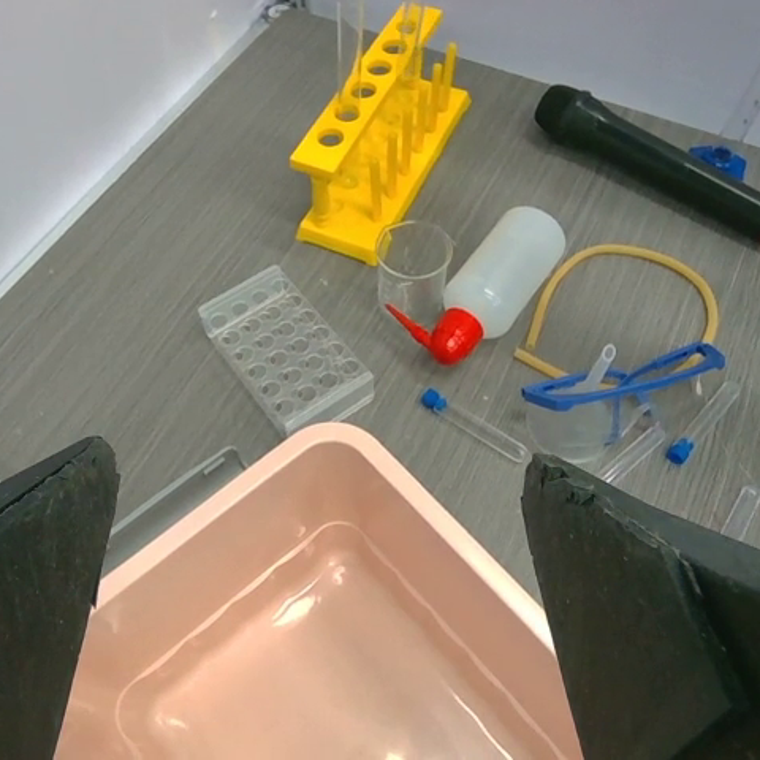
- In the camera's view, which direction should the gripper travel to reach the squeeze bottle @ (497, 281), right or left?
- Right.
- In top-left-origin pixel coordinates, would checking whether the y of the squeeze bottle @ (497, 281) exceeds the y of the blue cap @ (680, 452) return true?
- No.
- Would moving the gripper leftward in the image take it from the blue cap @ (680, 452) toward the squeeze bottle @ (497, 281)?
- Yes.
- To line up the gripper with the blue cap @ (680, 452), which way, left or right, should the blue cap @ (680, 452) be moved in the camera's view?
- Left.
